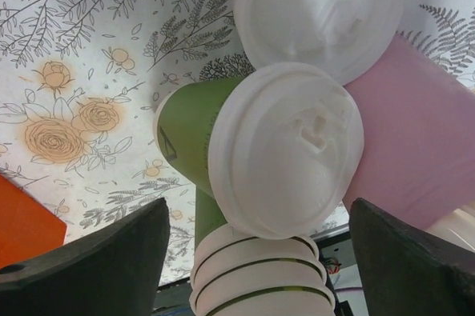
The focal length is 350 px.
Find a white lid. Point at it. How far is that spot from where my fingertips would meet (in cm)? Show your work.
Where the fingertips would meet: pixel (258, 205), depth ≈ 14.9 cm
White lid: pixel (317, 14), depth ≈ 19.9 cm
Forward = object depth − fingertip depth = 19.9 − 14.9 = 5.0 cm
Right of the fingertips ≈ 3.4 cm
Down from the fingertips ≈ -10.4 cm
Total distance = √(forward² + right² + down²) = √(5.0² + 3.4² + (-10.4)²) = 12.0 cm
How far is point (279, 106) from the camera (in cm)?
14.9
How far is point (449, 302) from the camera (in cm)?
7.0
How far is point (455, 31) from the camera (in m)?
0.270
